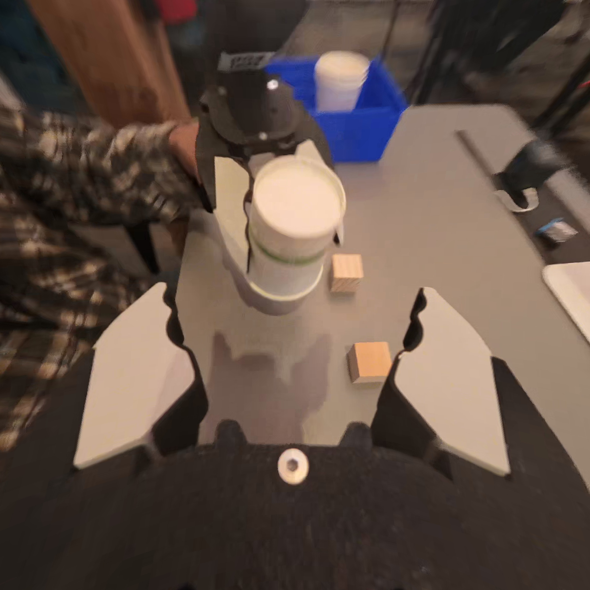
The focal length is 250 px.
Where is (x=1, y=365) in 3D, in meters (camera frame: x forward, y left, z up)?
(0.254, 0.302, -0.072)

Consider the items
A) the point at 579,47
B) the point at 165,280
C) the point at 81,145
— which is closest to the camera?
the point at 81,145

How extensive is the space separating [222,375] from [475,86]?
3336 millimetres

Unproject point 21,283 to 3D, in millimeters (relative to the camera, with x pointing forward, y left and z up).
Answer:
(282, 311, 13)

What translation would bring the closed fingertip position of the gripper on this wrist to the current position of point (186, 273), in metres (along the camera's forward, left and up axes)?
(0.236, 0.167, 0.024)

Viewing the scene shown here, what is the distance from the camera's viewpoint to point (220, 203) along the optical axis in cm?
19.3

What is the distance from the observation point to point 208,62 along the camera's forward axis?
0.183 meters

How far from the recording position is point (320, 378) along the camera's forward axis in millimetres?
308

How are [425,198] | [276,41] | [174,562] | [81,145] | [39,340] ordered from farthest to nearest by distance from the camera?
[425,198] → [81,145] → [39,340] → [276,41] → [174,562]

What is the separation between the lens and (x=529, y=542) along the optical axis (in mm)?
43

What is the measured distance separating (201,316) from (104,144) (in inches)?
10.23

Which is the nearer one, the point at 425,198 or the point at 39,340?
the point at 39,340

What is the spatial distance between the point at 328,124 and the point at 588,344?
1.670ft

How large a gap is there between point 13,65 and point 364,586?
406.3 centimetres

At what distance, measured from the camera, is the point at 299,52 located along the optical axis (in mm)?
2671

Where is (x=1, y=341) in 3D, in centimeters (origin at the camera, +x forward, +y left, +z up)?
(25.8, 30.6, -4.9)

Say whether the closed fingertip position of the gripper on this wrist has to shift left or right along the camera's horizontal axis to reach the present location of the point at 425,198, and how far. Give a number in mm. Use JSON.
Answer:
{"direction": "right", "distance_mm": 247}

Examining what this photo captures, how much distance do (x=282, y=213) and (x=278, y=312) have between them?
0.160 meters

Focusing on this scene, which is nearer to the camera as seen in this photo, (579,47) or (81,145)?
(81,145)

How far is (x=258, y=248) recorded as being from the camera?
0.608ft

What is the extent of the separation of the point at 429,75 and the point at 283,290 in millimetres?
2519

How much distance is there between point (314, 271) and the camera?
8.82 inches

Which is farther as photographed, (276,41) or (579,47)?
(579,47)

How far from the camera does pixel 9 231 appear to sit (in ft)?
0.889

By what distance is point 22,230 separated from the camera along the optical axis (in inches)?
11.22

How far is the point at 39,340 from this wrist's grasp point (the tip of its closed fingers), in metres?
0.331

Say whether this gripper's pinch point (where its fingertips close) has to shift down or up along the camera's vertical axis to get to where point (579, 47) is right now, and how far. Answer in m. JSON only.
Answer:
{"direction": "up", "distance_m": 2.850}
